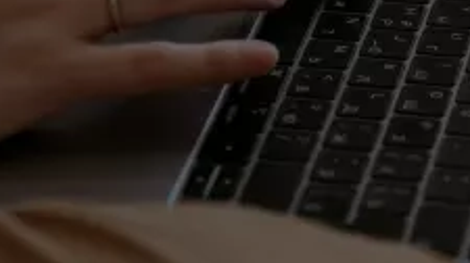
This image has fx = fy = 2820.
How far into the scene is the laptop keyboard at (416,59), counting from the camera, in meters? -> 1.157
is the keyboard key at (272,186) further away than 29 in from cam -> yes
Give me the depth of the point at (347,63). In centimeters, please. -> 115.2
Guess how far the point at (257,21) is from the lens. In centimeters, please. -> 118.0
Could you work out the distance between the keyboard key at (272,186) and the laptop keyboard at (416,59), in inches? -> 4.0
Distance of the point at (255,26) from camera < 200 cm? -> yes
